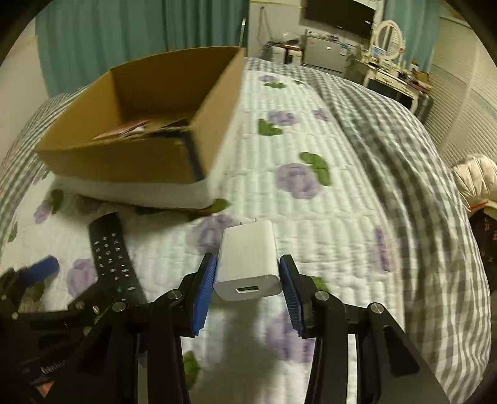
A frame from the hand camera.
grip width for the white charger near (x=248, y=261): 3.7 cm
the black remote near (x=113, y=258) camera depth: 14.9 cm
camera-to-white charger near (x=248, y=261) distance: 10.9 cm
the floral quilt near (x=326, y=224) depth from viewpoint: 16.1 cm
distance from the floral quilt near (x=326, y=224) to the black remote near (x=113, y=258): 20.4 cm
